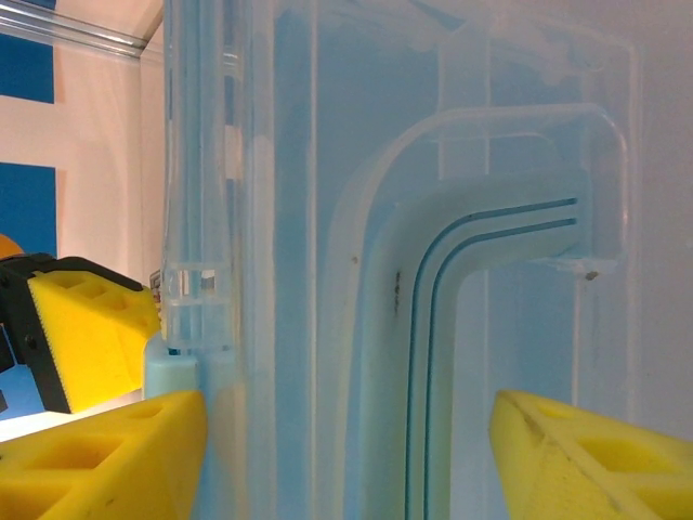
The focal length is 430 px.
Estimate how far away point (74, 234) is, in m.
0.736
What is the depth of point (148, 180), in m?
0.731
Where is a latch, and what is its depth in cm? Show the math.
Pixel: (173, 373)
Edge pixels: (144, 366), (198, 361)
Size in the image = √((198 - 144)² + (366 - 361)²) = 54 px
True size ≈ 1.2 cm
Depth = focal length · true size / size in the image = 430 · 1.2 / 54 = 9.6 cm
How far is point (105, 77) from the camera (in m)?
0.763
